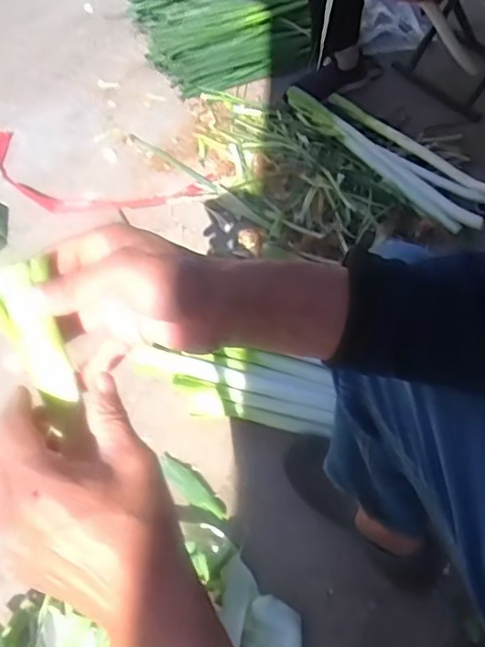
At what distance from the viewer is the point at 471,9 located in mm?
1437

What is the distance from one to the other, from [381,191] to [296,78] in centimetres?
42.7

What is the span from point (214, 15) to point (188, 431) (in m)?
1.11

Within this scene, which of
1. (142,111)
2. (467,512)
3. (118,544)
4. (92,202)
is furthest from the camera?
(142,111)

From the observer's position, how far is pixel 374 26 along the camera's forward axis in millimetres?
1602

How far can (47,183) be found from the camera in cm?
129.8

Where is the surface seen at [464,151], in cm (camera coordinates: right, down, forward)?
(51.8, -40.0, 132.5)

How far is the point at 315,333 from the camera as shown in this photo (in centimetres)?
38.6

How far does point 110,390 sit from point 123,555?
101 mm

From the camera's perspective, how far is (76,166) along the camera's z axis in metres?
1.33

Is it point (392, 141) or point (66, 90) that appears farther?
point (66, 90)

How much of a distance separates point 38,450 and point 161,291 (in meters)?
0.11

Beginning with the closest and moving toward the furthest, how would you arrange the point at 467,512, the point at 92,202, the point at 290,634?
1. the point at 467,512
2. the point at 290,634
3. the point at 92,202

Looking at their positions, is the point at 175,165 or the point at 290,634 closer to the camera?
the point at 290,634

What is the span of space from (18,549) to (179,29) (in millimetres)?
1473

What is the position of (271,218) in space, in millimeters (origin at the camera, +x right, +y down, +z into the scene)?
(64, -222, 1236)

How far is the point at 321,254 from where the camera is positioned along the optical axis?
1176mm

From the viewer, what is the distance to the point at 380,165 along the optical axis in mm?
1244

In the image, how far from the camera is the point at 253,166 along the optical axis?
1241 mm

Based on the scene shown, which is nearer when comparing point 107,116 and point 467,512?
point 467,512

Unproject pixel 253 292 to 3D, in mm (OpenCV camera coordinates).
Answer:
(7, -19, 365)

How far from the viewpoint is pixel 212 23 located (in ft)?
4.94

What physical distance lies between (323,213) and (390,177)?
0.18m
